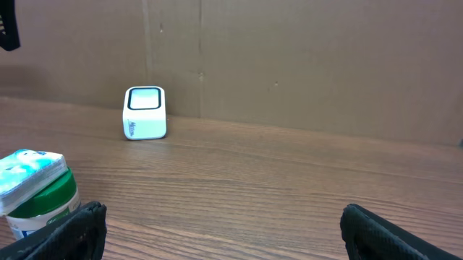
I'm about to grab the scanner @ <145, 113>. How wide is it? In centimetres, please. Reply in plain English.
About 9.1 centimeters.
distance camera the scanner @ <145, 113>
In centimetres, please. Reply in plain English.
50.8 centimeters or so.
